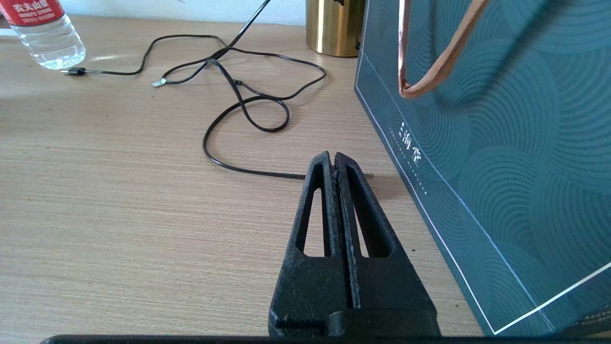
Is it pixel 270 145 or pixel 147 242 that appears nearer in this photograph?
pixel 147 242

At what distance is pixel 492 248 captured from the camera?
0.17 m

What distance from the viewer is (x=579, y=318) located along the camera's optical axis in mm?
130

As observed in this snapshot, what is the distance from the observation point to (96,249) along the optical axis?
0.753 feet

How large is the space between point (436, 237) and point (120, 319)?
22.5cm

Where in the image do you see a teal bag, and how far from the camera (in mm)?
[501,143], 161 mm

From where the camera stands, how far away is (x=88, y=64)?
426 millimetres

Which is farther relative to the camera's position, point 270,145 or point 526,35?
point 270,145

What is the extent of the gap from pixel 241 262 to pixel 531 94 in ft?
0.65

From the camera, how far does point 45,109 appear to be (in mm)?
356

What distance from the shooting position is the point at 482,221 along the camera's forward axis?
0.18 metres

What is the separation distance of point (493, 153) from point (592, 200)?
5.4cm

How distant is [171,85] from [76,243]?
0.23 metres

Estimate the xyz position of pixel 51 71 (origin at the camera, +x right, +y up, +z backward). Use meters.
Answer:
(-0.349, 0.138, -0.416)

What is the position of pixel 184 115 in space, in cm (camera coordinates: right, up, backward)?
(-13.7, 6.4, -34.5)

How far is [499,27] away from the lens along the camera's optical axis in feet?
0.51

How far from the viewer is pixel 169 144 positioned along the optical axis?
0.31 meters

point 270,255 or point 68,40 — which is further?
point 68,40
